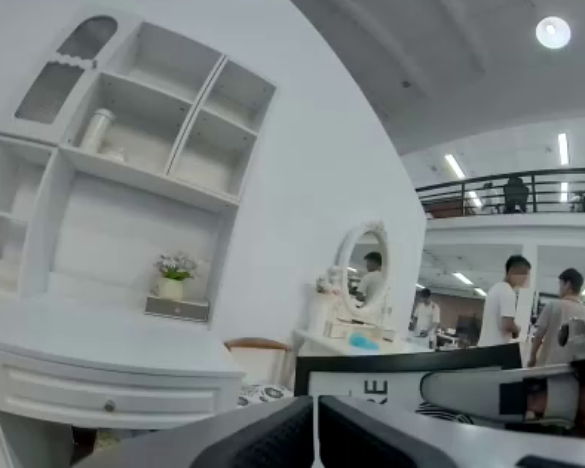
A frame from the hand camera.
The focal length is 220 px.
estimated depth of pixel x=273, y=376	1108 mm
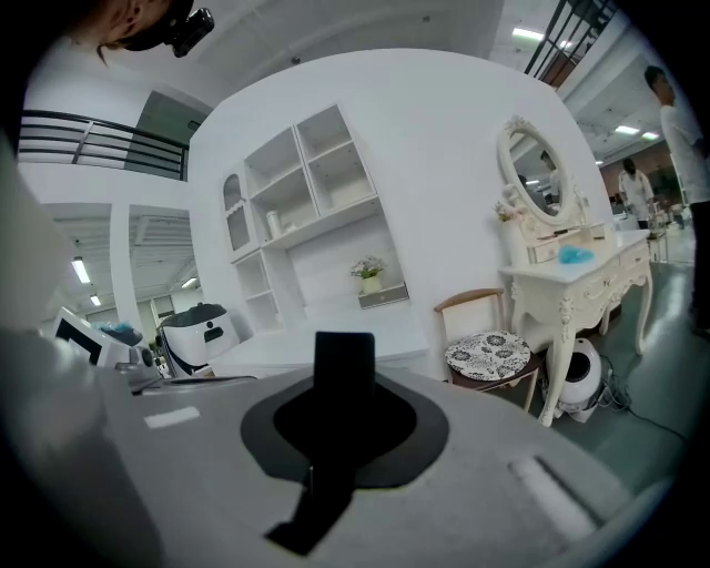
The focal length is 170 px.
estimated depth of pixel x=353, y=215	836 mm
